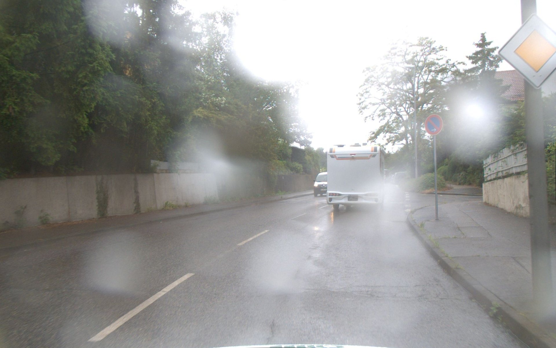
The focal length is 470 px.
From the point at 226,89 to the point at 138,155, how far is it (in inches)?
414

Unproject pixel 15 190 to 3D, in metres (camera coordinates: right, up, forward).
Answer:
(-6.79, -0.47, 11.90)

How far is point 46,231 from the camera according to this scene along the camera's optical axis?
11.8m

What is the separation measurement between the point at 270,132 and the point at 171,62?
16.5m

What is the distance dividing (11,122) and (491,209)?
47.8 ft

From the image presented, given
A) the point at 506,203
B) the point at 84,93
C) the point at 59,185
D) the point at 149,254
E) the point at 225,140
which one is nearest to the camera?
the point at 149,254

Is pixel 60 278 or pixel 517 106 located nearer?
pixel 60 278

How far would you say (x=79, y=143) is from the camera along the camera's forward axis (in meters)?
14.4

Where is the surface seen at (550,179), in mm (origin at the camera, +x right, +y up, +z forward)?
(6717, -193, 11703)

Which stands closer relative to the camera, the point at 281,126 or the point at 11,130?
the point at 11,130

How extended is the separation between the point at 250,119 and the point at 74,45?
62.0 feet

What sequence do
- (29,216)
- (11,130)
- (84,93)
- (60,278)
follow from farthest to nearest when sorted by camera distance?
1. (29,216)
2. (84,93)
3. (11,130)
4. (60,278)

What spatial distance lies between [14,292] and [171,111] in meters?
11.9

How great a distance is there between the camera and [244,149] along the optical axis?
29.0 metres

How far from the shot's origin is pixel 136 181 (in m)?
17.7

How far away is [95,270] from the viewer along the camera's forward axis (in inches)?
297

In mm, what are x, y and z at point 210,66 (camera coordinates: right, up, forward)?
(-4502, 6209, 29145)

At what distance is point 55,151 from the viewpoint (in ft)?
40.4

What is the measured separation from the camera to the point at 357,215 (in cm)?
1895

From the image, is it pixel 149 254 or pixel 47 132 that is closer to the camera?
pixel 149 254

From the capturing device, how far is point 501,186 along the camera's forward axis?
16.7 m

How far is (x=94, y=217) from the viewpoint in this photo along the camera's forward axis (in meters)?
15.0

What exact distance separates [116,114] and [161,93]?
2730 mm
